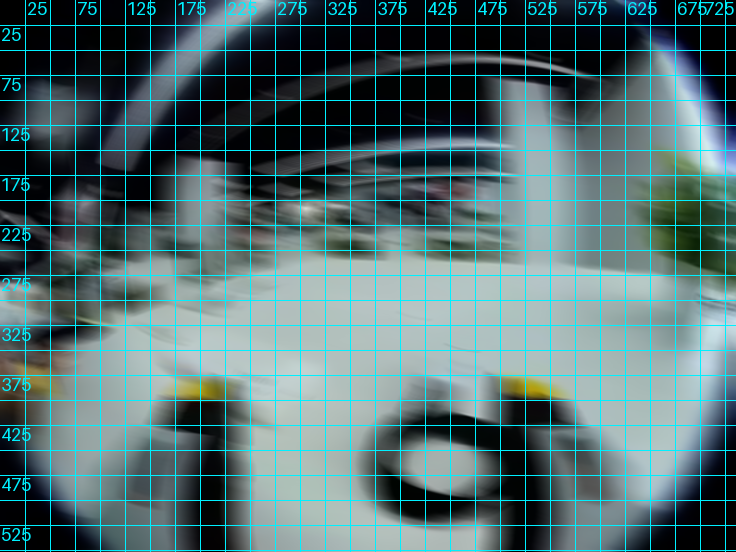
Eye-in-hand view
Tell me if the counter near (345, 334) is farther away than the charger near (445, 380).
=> yes
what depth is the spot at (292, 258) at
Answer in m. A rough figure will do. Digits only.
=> 2.82
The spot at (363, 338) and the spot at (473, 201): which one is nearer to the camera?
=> spot at (363, 338)
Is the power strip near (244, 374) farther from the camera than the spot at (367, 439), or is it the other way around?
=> power strip near (244, 374)
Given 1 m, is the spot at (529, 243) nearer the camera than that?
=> no
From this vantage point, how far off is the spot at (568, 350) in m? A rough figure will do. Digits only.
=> 0.22
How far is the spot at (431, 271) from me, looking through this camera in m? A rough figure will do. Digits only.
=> 0.71
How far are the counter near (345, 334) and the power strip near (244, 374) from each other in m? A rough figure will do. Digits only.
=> 0.17
